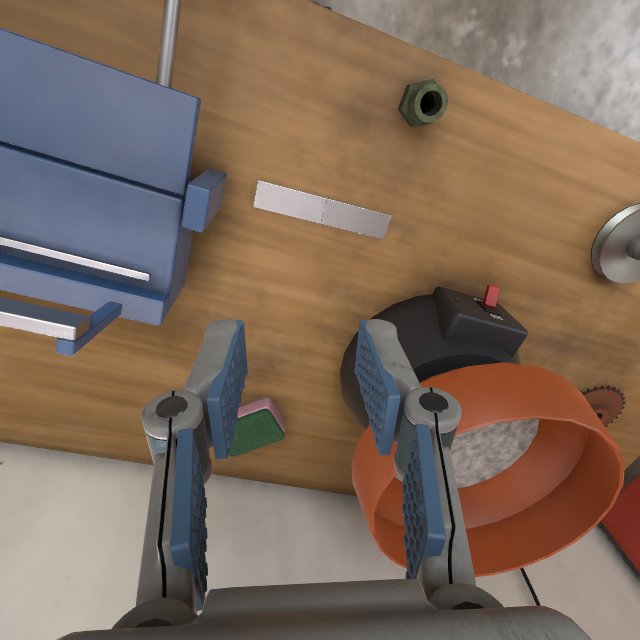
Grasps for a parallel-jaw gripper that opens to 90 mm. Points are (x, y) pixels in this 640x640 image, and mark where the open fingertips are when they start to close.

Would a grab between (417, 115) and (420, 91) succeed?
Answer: No

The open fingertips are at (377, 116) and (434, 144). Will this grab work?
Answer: No

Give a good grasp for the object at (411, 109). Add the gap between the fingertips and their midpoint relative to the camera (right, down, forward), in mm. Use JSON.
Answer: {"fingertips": [[415, 137], [421, 67]], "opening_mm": 62, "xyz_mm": [100, -220, 385]}

